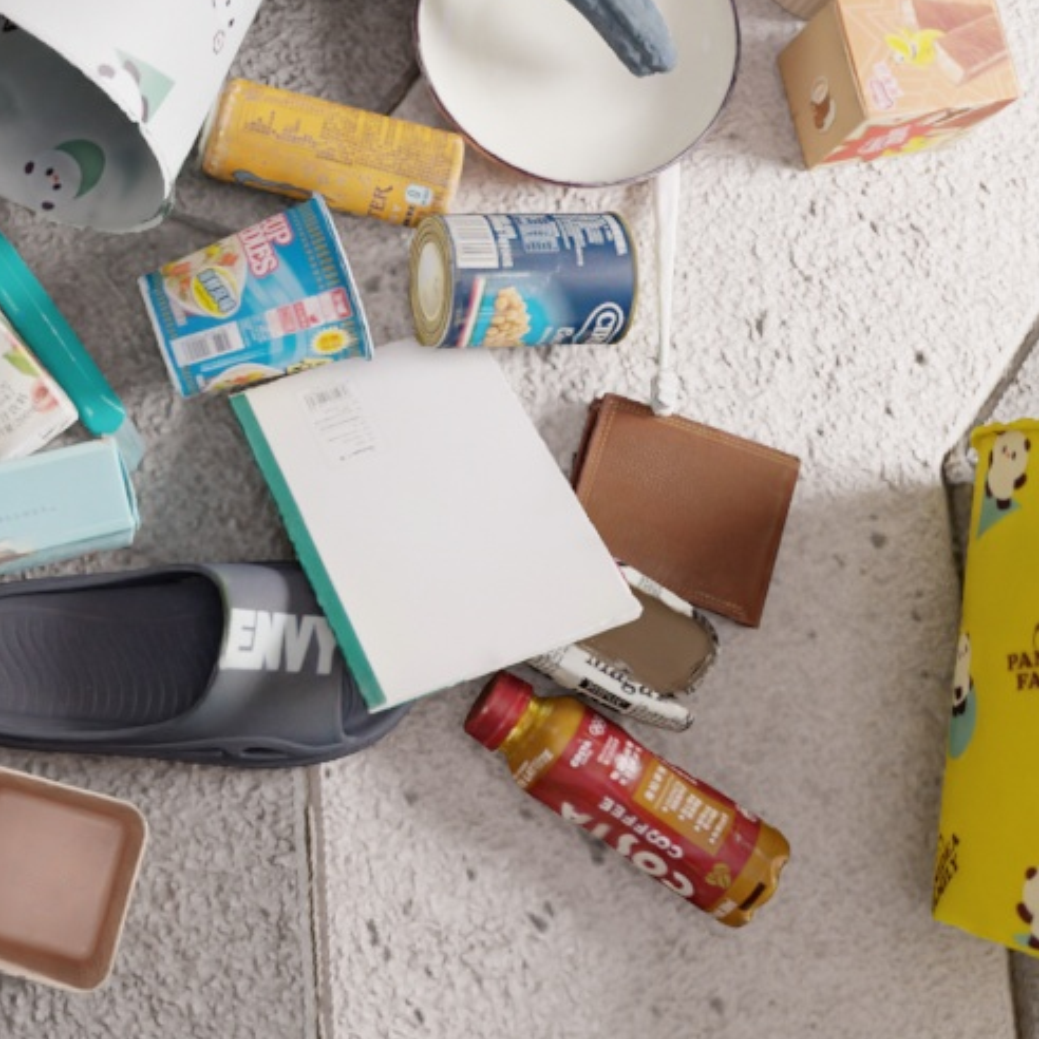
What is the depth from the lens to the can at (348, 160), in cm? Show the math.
Edge pixels: (208, 123), (456, 186)
Real size across the view: about 14.5 cm
Size in pixels = sqrt((456 - 208)^2 + (186 - 123)^2) = 256 px
Focal length: about 1940 px
Depth = focal length * real size / size in pixels = 1940 * 14.5 / 256 = 109.9 cm
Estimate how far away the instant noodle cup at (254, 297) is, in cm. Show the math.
Edge pixels: (157, 341), (353, 273)
Real size across the view: about 11.3 cm
Size in pixels = sqrt((353 - 157)^2 + (341 - 273)^2) = 207 px
Depth = focal length * real size / size in pixels = 1940 * 11.3 / 207 = 105.9 cm
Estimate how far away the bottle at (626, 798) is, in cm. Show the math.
Edge pixels: (478, 696), (774, 893)
Real size across the view: about 18.8 cm
Size in pixels = sqrt((774 - 478)^2 + (893 - 696)^2) = 356 px
Depth = focal length * real size / size in pixels = 1940 * 18.8 / 356 = 102.4 cm
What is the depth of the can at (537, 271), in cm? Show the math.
Edge pixels: (410, 280), (636, 280)
Real size across the view: about 12.5 cm
Size in pixels = 636 - 410 = 226 px
Depth = focal length * real size / size in pixels = 1940 * 12.5 / 226 = 107.3 cm
